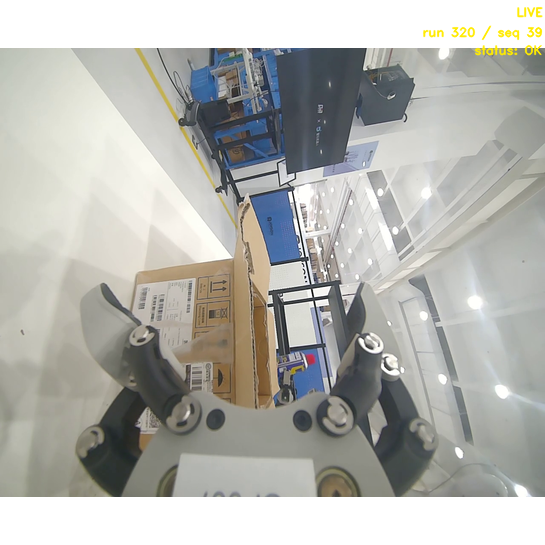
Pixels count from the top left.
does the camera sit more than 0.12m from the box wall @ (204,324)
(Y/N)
Y
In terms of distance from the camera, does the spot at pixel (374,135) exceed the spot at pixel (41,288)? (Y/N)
Y
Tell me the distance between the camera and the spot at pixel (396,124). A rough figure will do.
About 2.8m
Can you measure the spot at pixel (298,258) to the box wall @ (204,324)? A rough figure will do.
About 3.3m
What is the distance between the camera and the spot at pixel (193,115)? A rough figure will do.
About 2.0m
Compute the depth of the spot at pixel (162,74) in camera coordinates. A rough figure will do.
About 1.7m
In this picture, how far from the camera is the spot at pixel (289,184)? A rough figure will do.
About 3.6m
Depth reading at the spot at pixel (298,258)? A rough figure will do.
About 3.4m
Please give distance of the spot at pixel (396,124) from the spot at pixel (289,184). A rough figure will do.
About 1.8m
